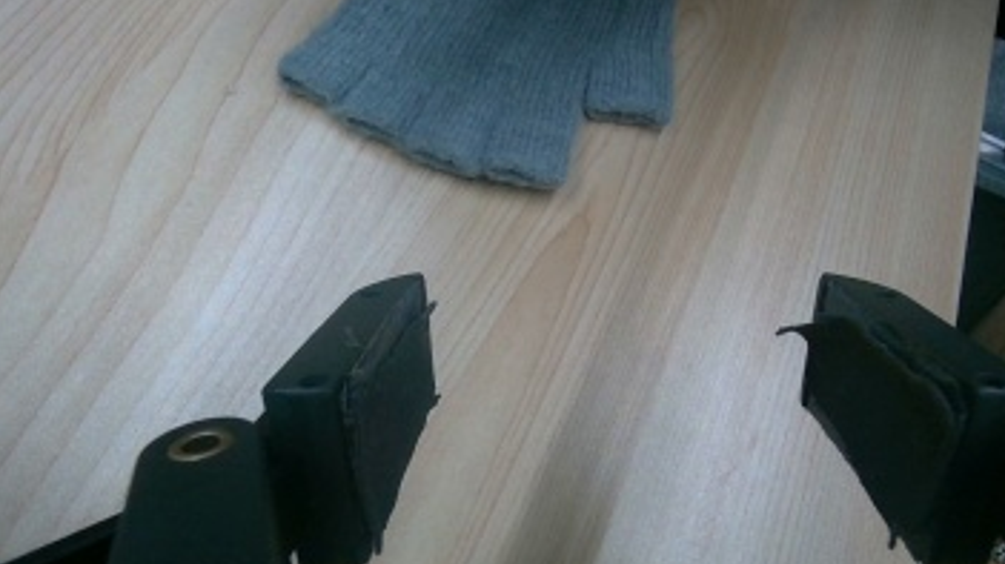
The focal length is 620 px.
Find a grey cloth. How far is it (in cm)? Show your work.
Pixel: (462, 73)
Edge pixels: (290, 88), (668, 88)
Apparent size = 668 - 290 = 378 px
Physical size ≈ 11.8 cm
Distance = focal length · physical size / apparent size = 620 · 11.8 / 378 = 19.4 cm
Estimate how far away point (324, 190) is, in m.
0.177
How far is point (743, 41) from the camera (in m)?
0.228
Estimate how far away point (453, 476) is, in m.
0.153
